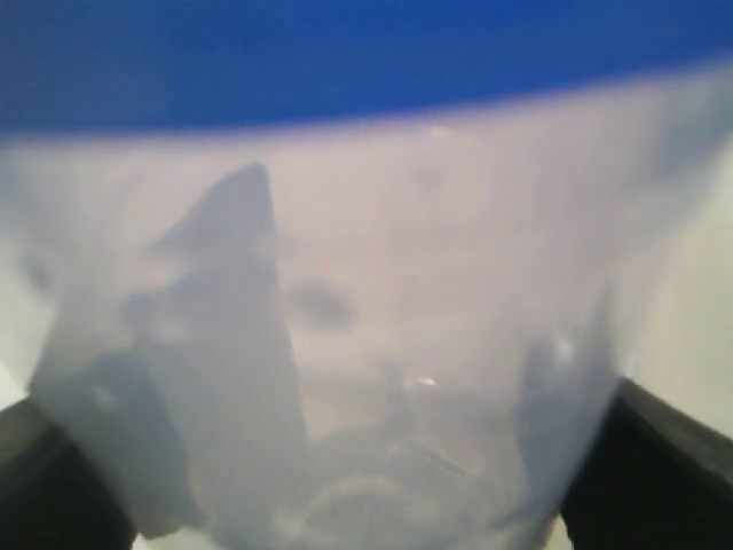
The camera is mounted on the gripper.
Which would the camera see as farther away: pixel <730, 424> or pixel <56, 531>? pixel <730, 424>
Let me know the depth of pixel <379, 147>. 261 millimeters
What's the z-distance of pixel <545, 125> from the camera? 264 millimeters
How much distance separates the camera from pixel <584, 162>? 268 millimeters
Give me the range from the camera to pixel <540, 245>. 258 millimeters
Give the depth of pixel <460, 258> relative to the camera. 257 millimeters
